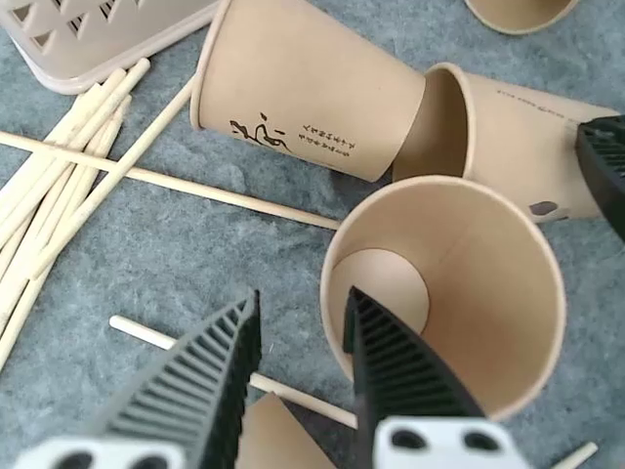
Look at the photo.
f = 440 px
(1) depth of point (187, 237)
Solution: about 21.0 centimeters
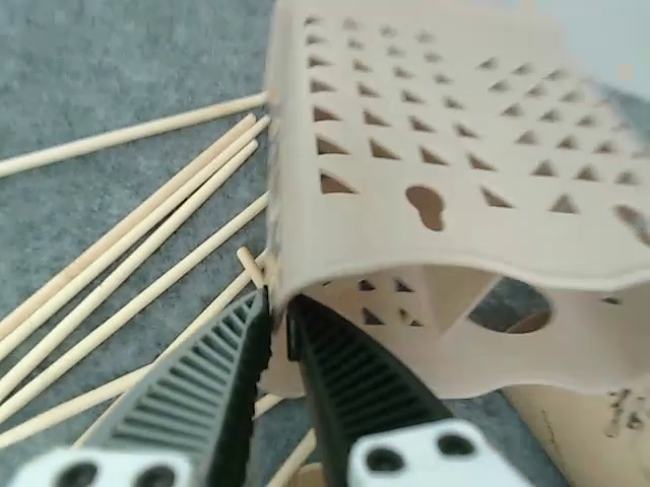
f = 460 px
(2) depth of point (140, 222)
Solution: about 20.6 centimeters
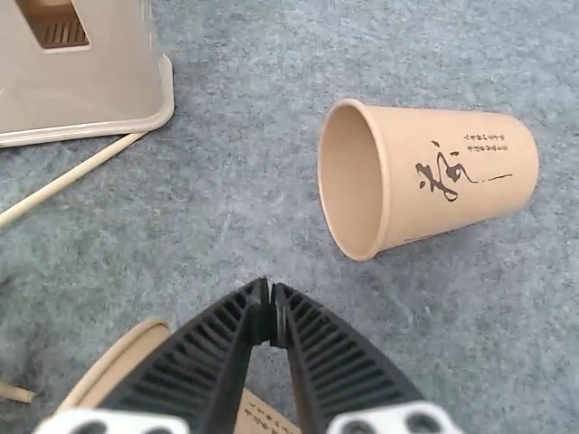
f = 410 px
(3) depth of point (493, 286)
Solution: about 20.6 centimeters
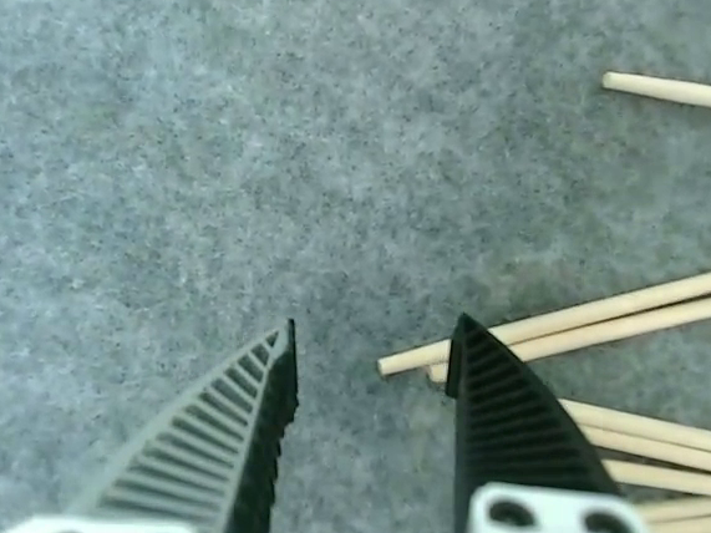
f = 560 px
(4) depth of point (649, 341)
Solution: about 15.6 centimeters
